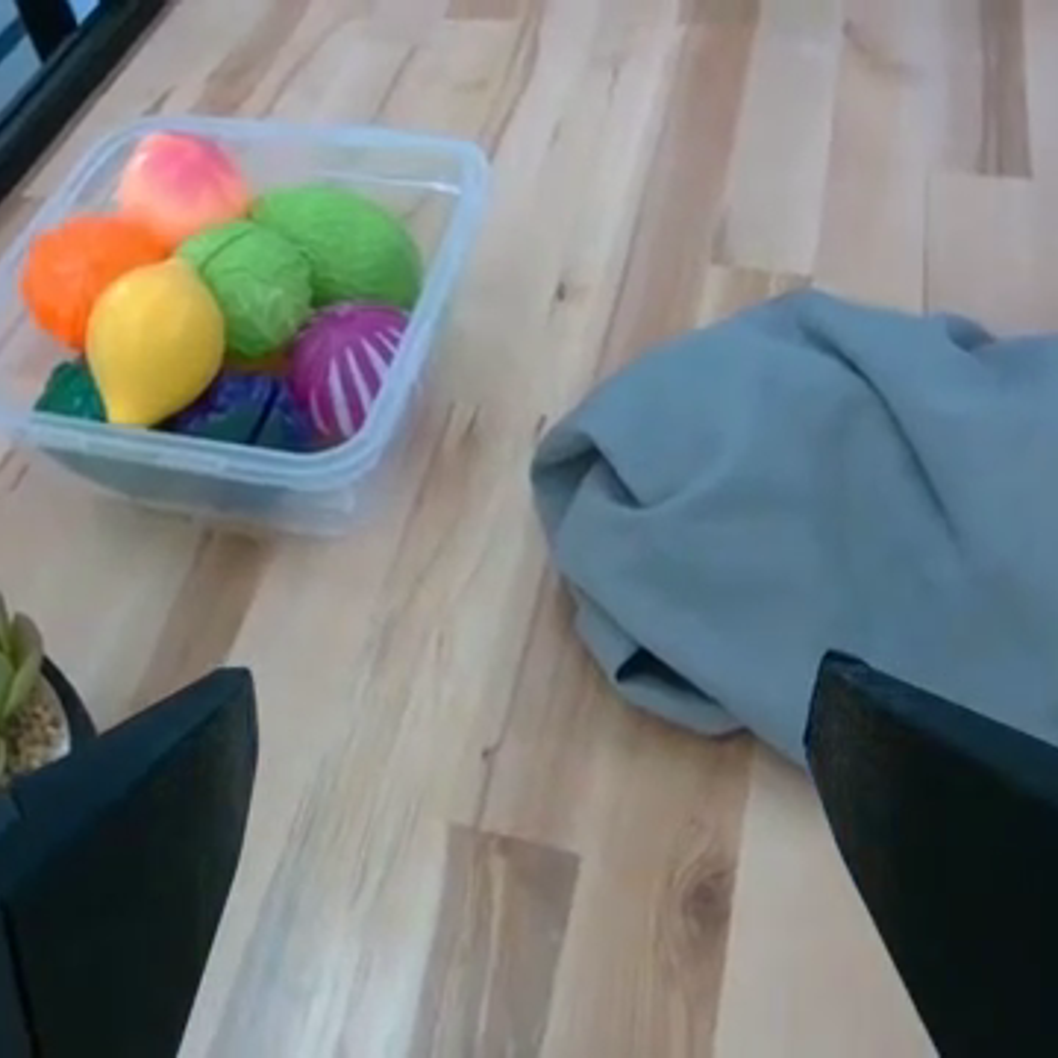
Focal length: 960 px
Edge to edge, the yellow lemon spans 2 inches.
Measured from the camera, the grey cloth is 11 inches away.
